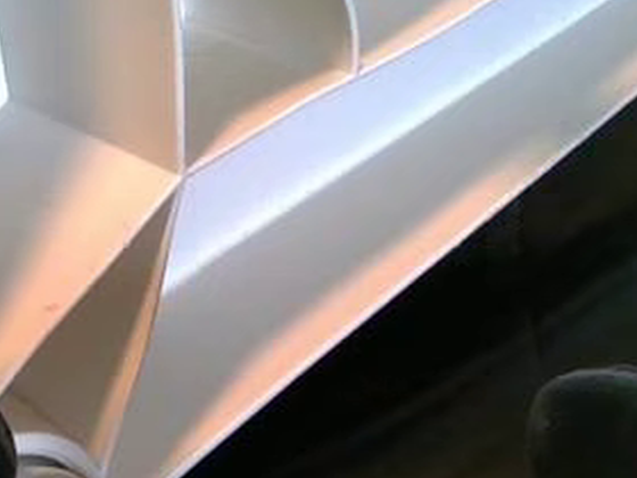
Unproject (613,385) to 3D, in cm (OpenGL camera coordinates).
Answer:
(2.9, -1.5, -9.3)

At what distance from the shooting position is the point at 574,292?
256 mm

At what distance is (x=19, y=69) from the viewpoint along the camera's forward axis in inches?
5.46

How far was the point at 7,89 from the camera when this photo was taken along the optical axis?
143 mm

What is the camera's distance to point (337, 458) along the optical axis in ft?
0.64

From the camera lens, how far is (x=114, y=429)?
0.14 metres

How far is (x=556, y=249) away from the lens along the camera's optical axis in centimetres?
27.1

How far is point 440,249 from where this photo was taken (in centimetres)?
24.3

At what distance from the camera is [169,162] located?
130 millimetres

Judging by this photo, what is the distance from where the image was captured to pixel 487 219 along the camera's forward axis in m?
0.28

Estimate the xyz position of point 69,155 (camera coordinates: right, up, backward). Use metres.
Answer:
(-0.038, 0.013, -0.136)
